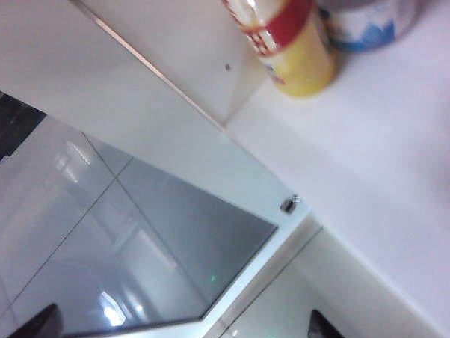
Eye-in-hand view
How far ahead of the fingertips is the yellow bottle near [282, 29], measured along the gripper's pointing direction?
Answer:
roughly 22.4 centimeters
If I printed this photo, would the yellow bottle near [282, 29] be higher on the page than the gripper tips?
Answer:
yes
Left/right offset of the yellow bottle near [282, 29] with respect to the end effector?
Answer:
5.7 centimeters to the right
